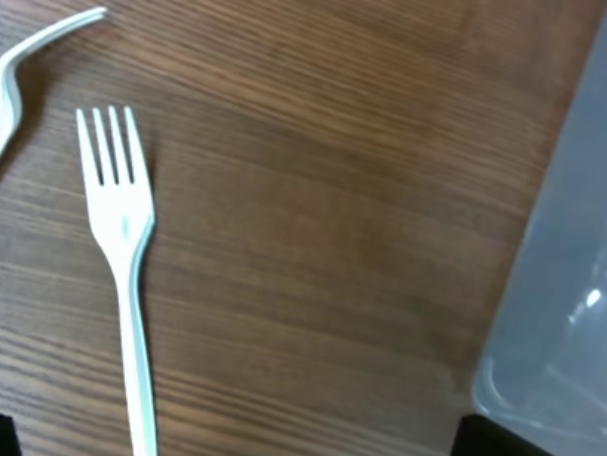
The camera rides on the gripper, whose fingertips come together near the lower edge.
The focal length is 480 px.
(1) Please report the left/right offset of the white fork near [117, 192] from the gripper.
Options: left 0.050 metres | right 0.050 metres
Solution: left 0.050 metres
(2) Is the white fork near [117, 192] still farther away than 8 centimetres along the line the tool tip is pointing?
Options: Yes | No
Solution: Yes
